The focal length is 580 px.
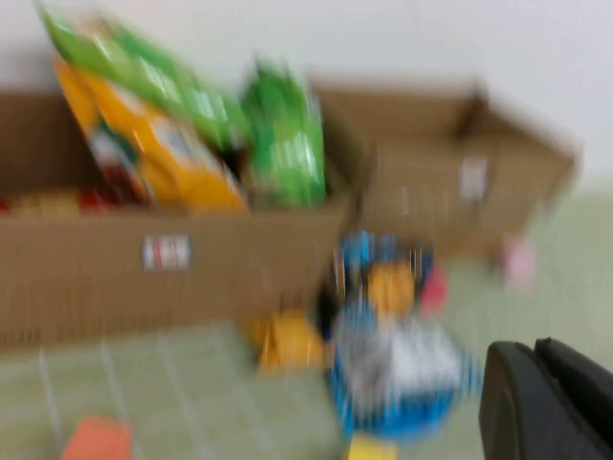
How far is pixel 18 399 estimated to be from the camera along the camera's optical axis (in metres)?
0.440

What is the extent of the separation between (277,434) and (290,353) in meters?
0.073

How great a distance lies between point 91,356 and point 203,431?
0.116m

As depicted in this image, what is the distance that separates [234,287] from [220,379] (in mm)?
78

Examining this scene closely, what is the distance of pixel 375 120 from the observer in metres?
0.720

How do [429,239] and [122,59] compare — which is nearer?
[122,59]

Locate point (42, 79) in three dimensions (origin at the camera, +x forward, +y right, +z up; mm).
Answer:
(550, -245, 150)

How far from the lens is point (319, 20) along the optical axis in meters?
0.628

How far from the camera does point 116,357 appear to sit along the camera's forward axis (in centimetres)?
48.9

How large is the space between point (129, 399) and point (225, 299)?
0.114 meters

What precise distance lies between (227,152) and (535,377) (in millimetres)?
436

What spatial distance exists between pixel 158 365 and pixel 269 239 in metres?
0.144

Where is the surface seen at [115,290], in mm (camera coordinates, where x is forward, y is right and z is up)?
(455, -147, -42)

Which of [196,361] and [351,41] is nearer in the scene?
[196,361]

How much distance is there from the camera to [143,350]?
50.2 centimetres

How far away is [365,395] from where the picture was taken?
1.600ft

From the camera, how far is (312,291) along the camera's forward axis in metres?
0.562

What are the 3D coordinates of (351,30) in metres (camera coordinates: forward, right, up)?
(0.651, 0.055, 0.233)

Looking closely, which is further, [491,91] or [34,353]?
[491,91]

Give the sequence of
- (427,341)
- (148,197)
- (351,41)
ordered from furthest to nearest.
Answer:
1. (351,41)
2. (427,341)
3. (148,197)

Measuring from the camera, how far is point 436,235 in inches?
25.47

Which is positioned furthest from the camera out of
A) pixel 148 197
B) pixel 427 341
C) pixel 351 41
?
pixel 351 41

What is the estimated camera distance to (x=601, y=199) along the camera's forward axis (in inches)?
39.64
